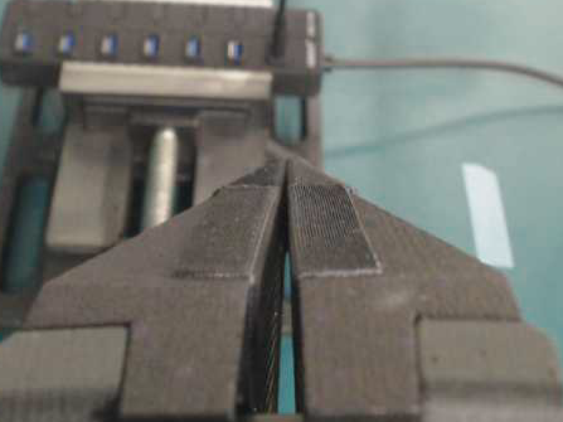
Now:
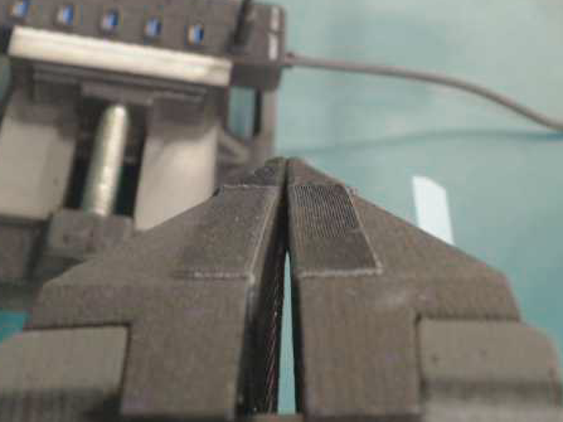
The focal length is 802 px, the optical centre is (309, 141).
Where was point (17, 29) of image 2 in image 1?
[64, 64]
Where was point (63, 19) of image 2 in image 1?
[107, 49]
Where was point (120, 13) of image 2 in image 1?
[160, 36]
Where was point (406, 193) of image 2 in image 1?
[456, 182]
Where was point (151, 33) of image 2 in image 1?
[191, 53]
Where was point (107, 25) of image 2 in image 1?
[149, 51]
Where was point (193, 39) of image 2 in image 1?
[232, 55]
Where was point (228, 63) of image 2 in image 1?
[268, 75]
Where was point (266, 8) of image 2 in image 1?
[301, 14]
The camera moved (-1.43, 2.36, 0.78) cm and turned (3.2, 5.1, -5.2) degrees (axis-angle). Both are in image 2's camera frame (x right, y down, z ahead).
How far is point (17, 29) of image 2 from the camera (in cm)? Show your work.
Same point in image 1: (64, 64)
Lens distortion: small
With the camera's turn undone = (64, 64) rotated by (-3.2, -5.1, 5.2) degrees = (-9, 82)
Parallax in y = 82 − 29 = 53 px
Pixels from centre = 82 − 141 = -59 px
Depth = (focal length × move down − pixels from centre × move ahead) ÷ parallax = (802 × 2.36 − (-59) × 0.78) ÷ 53 = (1892.72 − (-46.02)) ÷ 53 = 1938.74 ÷ 53 = 36.6 cm
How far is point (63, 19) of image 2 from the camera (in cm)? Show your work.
Same point in image 1: (107, 49)
Lens distortion: small
With the camera's turn undone = (107, 49) rotated by (-3.2, -5.1, 5.2) degrees = (38, 71)
Parallax in y = 71 − 19 = 52 px
Pixels from centre = 71 − 141 = -70 px
Depth = (focal length × move down − pixels from centre × move ahead) ÷ parallax = (802 × 2.36 − (-70) × 0.78) ÷ 52 = (1892.72 − (-54.6)) ÷ 52 = 1947.32 ÷ 52 = 37.4 cm
